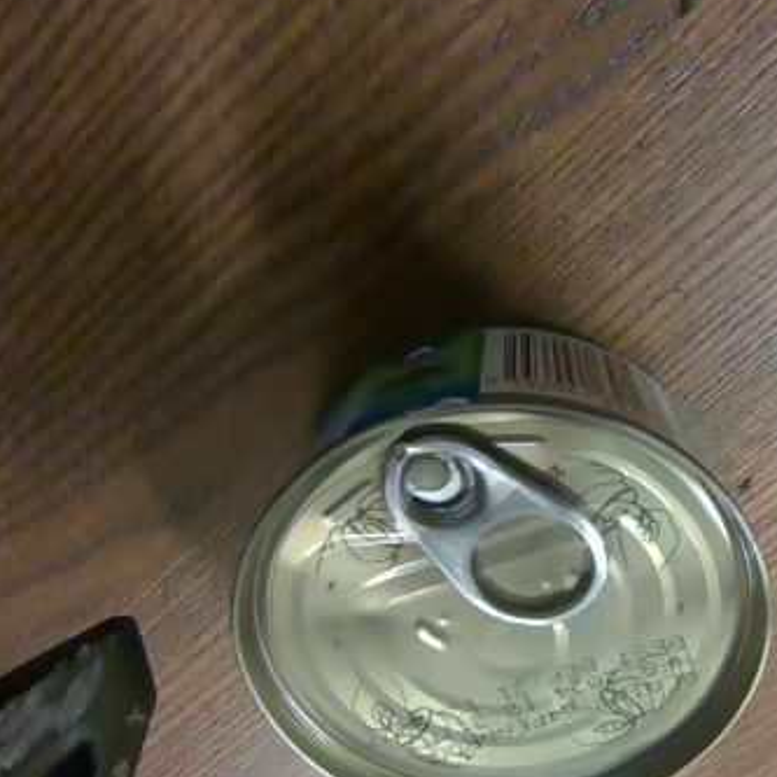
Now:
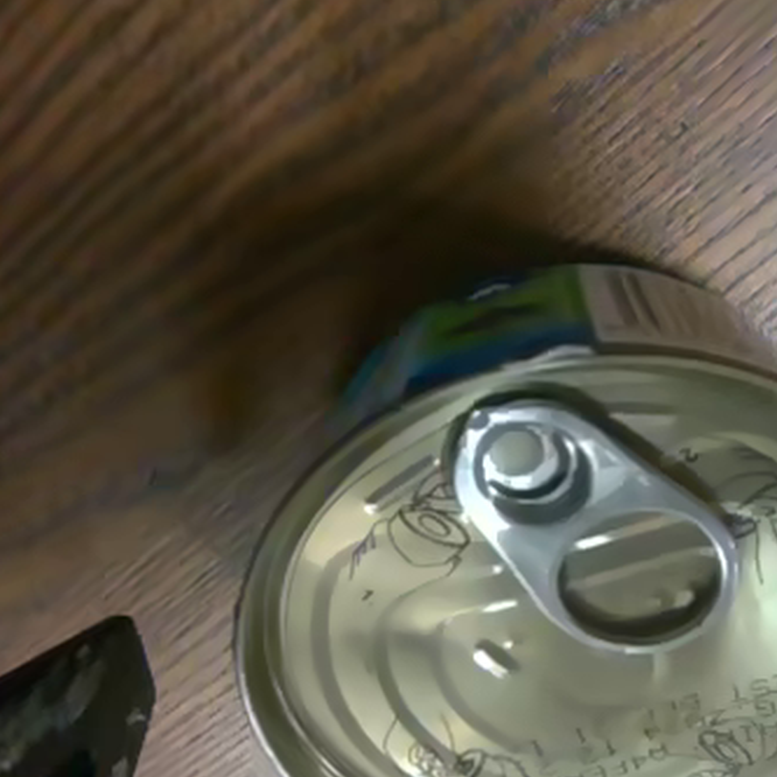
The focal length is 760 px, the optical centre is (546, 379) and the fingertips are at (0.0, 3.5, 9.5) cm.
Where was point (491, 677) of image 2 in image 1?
[430, 648]
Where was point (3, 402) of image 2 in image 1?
[54, 452]
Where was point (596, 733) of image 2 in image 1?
[517, 692]
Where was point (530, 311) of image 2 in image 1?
[440, 370]
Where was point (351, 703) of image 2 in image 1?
[325, 673]
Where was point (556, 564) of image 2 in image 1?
[467, 557]
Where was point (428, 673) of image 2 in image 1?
[382, 646]
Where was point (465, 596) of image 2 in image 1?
[405, 584]
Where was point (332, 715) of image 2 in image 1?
[313, 683]
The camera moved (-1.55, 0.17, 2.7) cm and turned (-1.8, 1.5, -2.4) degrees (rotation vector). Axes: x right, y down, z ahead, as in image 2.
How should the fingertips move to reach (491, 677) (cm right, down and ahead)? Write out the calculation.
In image 1: (430, 648)
Lens distortion: small
With the camera's turn undone = (430, 648) rotated by (1.8, -1.5, 2.4) degrees = (400, 617)
Parallax in x = 400 - 491 = -91 px
Pixels from centre = 400 - 546 = -146 px
Depth = (focal length · move right - pixels from centre · move ahead) / parallax = (760 · (-1.55) - (-146) · 2.7) / (-91) = (-1178 - (-394.2)) / (-91) = -783.8 / (-91) = 8.6 cm
Right of the camera = (x - centre x) · depth / focal length = (491 - 546) · 8.6 / 760 = -0.6 cm
Down from the camera = (y - centre y) · depth / focal length = (677 - 379) · 8.6 / 760 = 3.4 cm
Offset = (right, down, depth) - fingertips = (-0.6, 3.4, 8.6) - (0.0, 3.5, 9.5) = (-0.6, -0.1, -0.9) cm
Is that point where the fingertips would close? yes
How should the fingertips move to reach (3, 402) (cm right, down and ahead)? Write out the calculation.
In image 1: (54, 452)
Lens distortion: small
With the camera's turn undone = (54, 452) rotated by (1.8, -1.5, 2.4) degrees = (24, 408)
Parallax in x = 24 - 3 = 21 px
Pixels from centre = 24 - 546 = -522 px
Depth = (focal length · move right - pixels from centre · move ahead) / parallax = (760 · (-1.55) - (-522) · 2.7) / 21 = (-1178 - (-1409.4)) / 21 = 231.4 / 21 = 11.0 cm
Right of the camera = (x - centre x) · depth / focal length = (3 - 546) · 11.0 / 760 = -7.9 cm
Down from the camera = (y - centre y) · depth / focal length = (402 - 379) · 11.0 / 760 = 0.3 cm
Offset = (right, down, depth) - fingertips = (-7.9, 0.3, 11.0) - (0.0, 3.5, 9.5) = (-7.9, -3.2, 1.5) cm
Is that point where the fingertips would close? no
